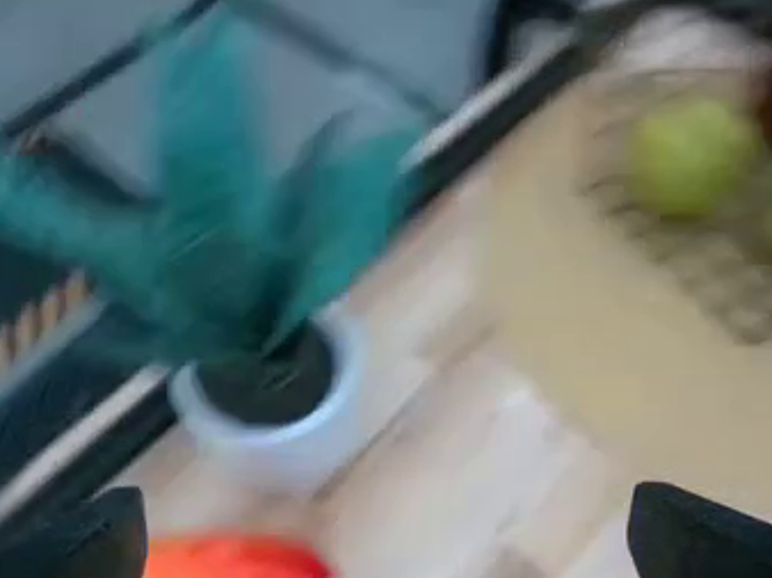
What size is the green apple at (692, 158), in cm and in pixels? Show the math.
Actual span ≈ 7.5 cm
Edges: (644, 115), (731, 193)
Apparent span = √((731 − 644)² + (193 − 115)²) = 117 px
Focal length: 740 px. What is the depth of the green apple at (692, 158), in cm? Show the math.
Depth = focal length × actual span / apparent span = 740 × 7.5 / 117 = 47.4 cm
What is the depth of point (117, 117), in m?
1.91
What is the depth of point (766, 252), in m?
0.49
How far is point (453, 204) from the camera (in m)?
0.54
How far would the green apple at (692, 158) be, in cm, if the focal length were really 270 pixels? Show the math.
Depth = focal length × actual span / apparent span = 270 × 7.5 / 117 = 17.3 cm
